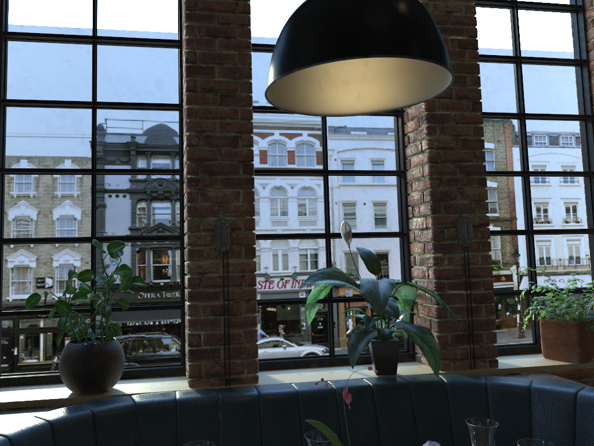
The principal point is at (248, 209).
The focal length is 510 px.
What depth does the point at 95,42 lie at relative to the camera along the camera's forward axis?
8.57ft

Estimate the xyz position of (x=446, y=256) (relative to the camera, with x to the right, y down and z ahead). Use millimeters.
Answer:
(988, 232, 2551)

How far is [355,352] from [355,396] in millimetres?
186

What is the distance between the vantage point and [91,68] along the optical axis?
262cm

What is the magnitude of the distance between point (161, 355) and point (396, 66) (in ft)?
5.72

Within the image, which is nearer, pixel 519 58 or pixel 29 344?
pixel 29 344

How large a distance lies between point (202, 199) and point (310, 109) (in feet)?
2.71

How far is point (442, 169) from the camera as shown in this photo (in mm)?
2581

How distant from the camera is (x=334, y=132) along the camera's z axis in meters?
2.81

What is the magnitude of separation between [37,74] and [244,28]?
41.9 inches

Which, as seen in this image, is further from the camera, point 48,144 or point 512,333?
point 512,333

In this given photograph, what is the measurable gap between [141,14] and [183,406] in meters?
1.95

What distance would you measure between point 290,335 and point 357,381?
0.47 m

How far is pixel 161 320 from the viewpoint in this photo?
256cm

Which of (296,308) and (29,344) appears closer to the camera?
(29,344)

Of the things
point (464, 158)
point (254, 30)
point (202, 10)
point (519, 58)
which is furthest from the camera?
point (519, 58)

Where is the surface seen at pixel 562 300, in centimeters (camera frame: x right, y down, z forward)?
(164, 47, 267)

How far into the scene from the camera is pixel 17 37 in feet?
8.38

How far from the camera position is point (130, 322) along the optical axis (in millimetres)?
2536

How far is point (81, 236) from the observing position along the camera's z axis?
8.32 feet

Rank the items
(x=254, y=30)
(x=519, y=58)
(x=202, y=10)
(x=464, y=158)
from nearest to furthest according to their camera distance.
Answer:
(x=202, y=10)
(x=464, y=158)
(x=254, y=30)
(x=519, y=58)

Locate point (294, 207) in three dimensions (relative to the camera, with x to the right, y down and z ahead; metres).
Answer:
(0.25, -0.01, 2.73)

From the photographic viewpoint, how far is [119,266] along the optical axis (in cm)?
242
